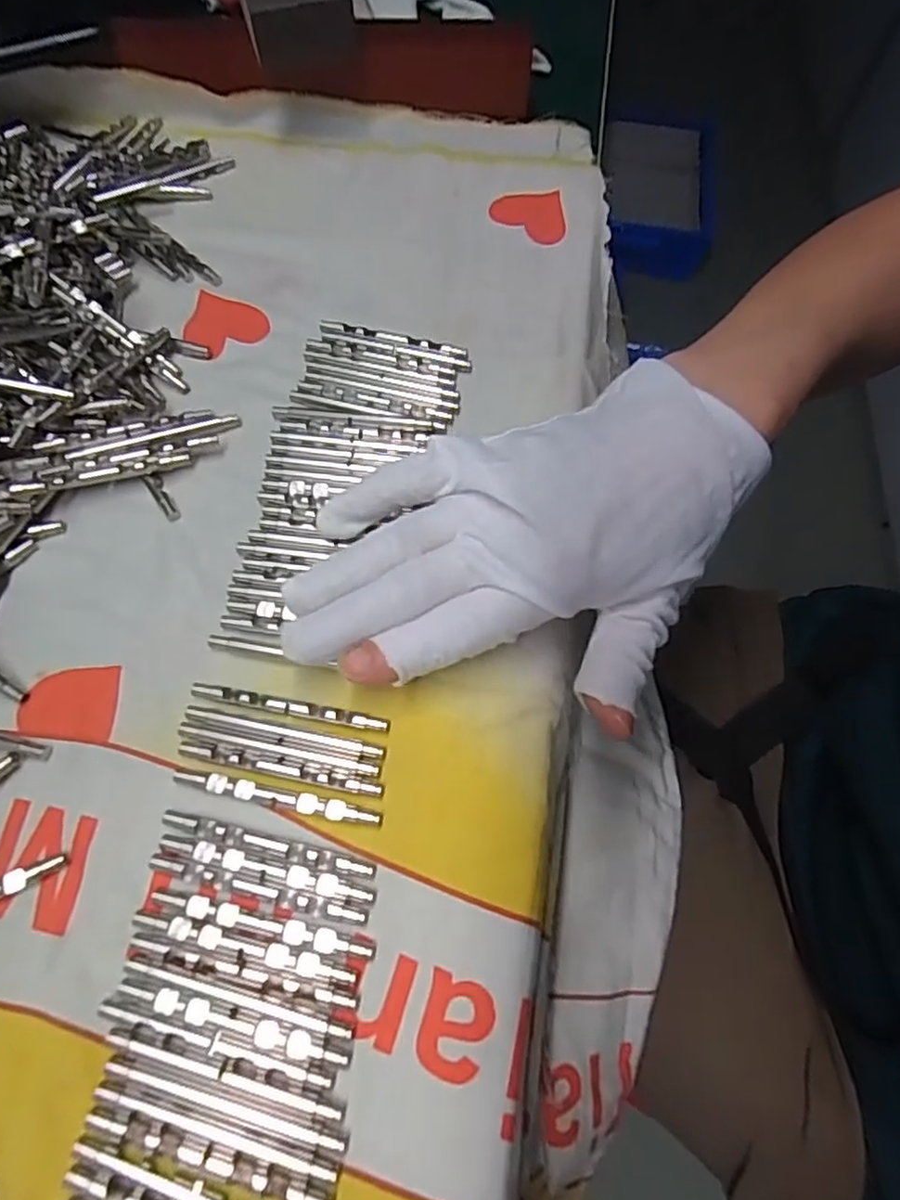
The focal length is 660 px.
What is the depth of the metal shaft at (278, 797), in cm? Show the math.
Endpoints: (174, 775), (381, 820)
Real span ≈ 6.8 cm
Span in pixels = √((381 − 174)² + (820 − 775)²) = 212 px
Depth = focal length × real span ÷ span in pixels = 660 × 6.8 ÷ 212 = 21.2 cm
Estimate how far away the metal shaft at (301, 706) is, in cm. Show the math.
Endpoints: (191, 689), (390, 727)
Real span ≈ 6.8 cm
Span in pixels = √((390 − 191)² + (727 − 689)²) = 203 px
Depth = focal length × real span ÷ span in pixels = 660 × 6.8 ÷ 203 = 22.1 cm
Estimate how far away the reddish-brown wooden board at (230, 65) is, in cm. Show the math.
Endpoints: (108, 35), (532, 76)
Real span ≈ 23.4 cm
Span in pixels = √((532 − 108)² + (76 − 35)²) = 426 px
Depth = focal length × real span ÷ span in pixels = 660 × 23.4 ÷ 426 = 36.3 cm
